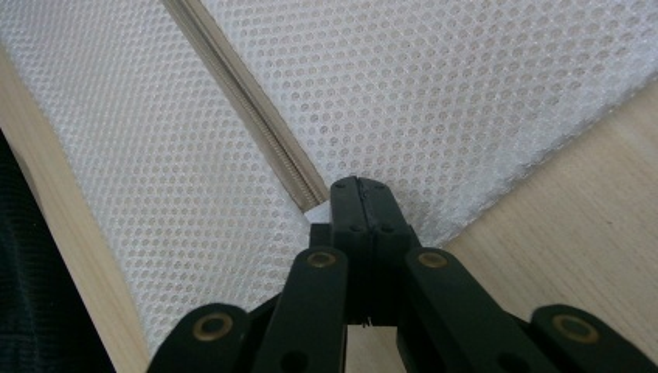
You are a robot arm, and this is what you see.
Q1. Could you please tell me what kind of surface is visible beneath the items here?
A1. It is a light surface with a wood-grain look.

Q2. Range to the zipper seen at (247,100)? Roughly is fine. Reply in plain English.
A2. Approximately 13 centimetres.

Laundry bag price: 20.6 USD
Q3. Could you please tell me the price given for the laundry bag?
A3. The laundry bag's price is given as 20.6 USD.

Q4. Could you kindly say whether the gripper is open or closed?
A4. The gripper appears closed, with its fingertips together.

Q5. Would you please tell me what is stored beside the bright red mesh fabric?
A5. The mesh fabric is actually white, not bright red.

